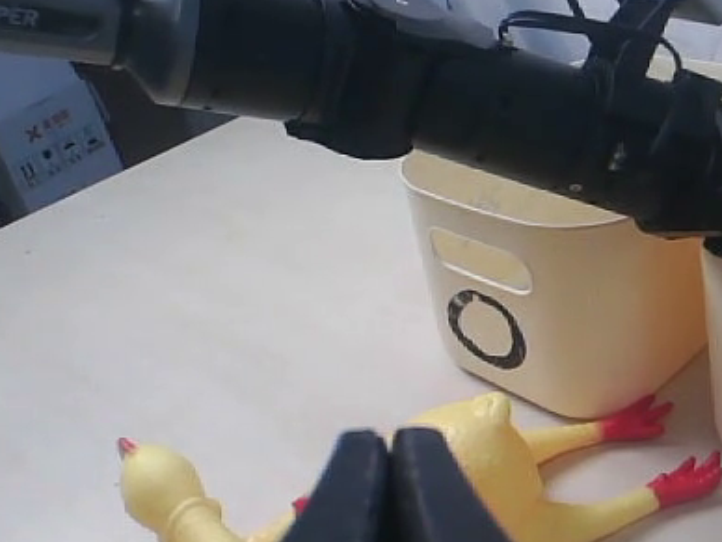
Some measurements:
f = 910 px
How much deeper does the point at (352, 323) sit in the image than the point at (598, 131)? Approx. 31.3 cm.
Is the point at (84, 230) out past 200 cm from the camera? Nope.
In the actual world, the point at (713, 369) is how far from the point at (84, 230)? Approx. 66.0 cm.
Let me know the depth of the point at (376, 390). Approx. 62.3 cm.
So how much further back is the point at (28, 455) than the point at (473, 453), then? Approx. 18.6 cm.
camera to the point at (713, 369) distance pls Approx. 48.9 cm.
Work out how far the point at (28, 455) is from the point at (598, 131). Approx. 44.9 cm.
